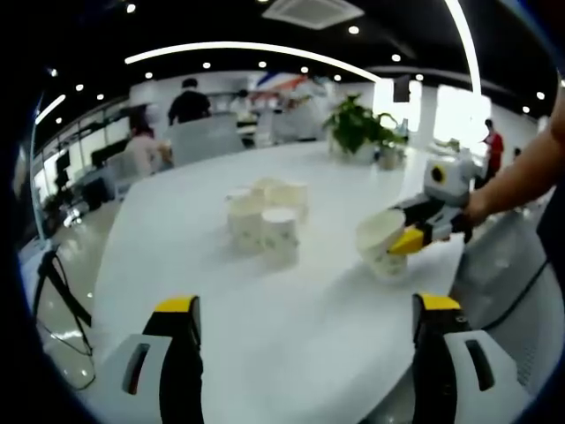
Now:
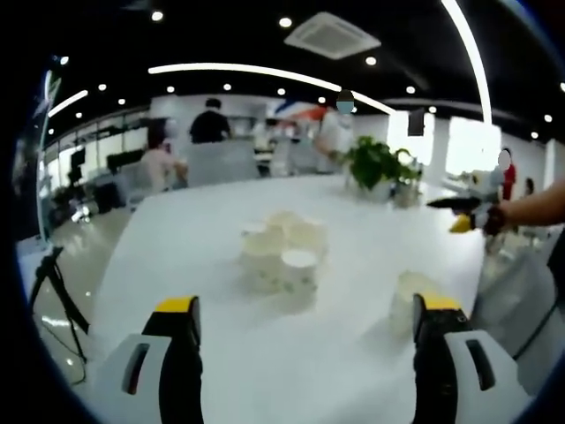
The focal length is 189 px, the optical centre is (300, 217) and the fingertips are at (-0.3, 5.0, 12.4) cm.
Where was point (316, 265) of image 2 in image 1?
[295, 220]
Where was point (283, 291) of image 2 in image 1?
[267, 248]
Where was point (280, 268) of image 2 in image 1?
[261, 226]
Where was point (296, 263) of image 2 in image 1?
[275, 219]
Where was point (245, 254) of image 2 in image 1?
[230, 218]
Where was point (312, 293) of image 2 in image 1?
[294, 248]
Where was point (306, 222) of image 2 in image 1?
[288, 184]
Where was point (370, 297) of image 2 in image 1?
[353, 250]
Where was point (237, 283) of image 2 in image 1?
[226, 250]
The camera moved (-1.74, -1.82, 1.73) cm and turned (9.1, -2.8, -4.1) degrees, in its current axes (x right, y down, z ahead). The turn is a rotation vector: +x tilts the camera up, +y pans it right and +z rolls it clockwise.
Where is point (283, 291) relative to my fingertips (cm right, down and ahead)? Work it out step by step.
Same point in image 1: (267, 248)
Lens distortion: too large to triangulate
Estimated depth: about 26.0 cm
Right of the camera: about -2.5 cm
Down from the camera: about 10.9 cm
From the fingertips = (right, down, depth) - fingertips = (-2.5, 10.9, 26.0) - (-0.3, 5.0, 12.4) = (-2.2, 5.9, 13.6) cm
Between the fingers? no
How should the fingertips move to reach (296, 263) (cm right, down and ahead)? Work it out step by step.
Same point in image 1: (275, 219)
Lens distortion: too large to triangulate
Estimated depth: about 24.4 cm
Right of the camera: about -0.5 cm
Down from the camera: about 6.2 cm
From the fingertips = (right, down, depth) - fingertips = (-0.5, 6.2, 24.4) - (-0.3, 5.0, 12.4) = (-0.2, 1.2, 12.0) cm
Between the fingers? no
